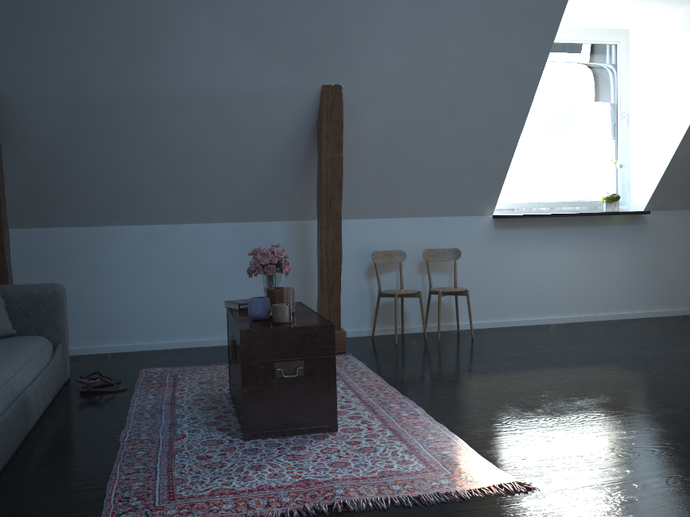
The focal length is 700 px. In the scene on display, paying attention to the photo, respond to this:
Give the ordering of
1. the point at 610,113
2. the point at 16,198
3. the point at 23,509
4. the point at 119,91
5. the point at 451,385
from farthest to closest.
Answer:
the point at 610,113
the point at 16,198
the point at 119,91
the point at 451,385
the point at 23,509

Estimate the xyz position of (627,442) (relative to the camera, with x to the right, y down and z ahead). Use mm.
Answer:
(1172, 765, 2935)

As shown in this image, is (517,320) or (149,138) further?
(517,320)

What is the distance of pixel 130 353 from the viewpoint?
207 inches

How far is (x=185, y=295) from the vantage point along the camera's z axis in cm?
539

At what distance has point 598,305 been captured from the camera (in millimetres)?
6207

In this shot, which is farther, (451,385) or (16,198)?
(16,198)

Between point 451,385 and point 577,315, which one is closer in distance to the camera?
point 451,385

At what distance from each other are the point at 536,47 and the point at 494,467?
10.6ft

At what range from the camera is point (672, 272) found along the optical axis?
6.36 meters

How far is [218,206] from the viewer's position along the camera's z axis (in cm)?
531

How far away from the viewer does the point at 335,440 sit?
306 cm

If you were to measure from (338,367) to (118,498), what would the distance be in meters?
2.18

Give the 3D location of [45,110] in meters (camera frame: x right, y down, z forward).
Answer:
(-1.92, -0.95, 4.50)

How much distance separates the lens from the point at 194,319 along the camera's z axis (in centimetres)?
542

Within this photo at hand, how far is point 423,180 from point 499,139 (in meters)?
0.66

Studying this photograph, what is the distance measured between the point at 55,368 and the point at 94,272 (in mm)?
1395

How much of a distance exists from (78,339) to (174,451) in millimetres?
2605

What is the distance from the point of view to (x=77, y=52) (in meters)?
4.28

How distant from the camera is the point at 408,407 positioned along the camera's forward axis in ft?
11.6

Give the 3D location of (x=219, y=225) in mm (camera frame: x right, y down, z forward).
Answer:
(-965, -251, 5425)

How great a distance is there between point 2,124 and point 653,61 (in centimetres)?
514

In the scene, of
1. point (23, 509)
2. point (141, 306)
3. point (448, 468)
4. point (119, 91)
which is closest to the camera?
point (23, 509)
